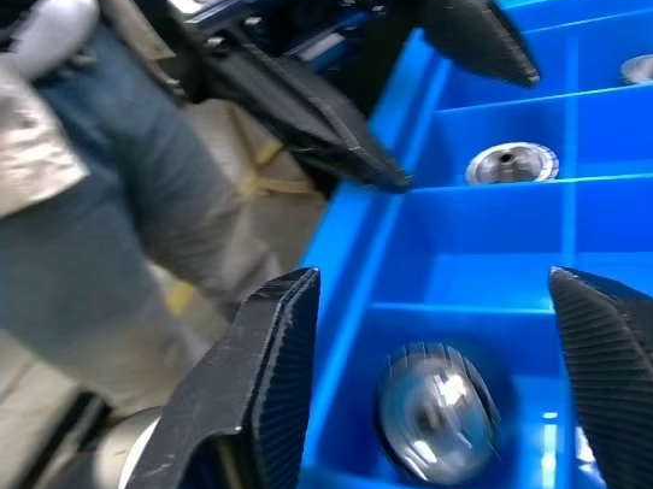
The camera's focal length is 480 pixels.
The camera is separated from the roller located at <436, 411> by 11.3 cm.
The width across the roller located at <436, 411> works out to 2.9 cm.
